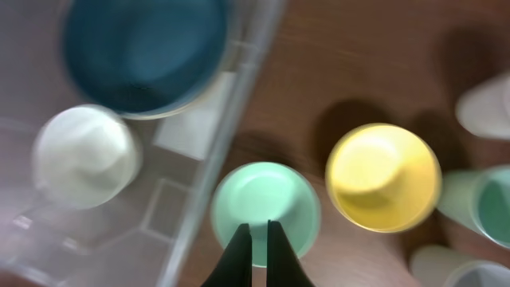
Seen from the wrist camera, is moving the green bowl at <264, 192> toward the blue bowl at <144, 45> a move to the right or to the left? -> Left
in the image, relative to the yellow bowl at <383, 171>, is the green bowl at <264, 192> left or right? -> Left
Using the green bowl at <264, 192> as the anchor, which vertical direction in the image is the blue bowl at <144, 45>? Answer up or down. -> Up
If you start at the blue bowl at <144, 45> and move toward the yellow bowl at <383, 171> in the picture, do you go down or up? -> Down
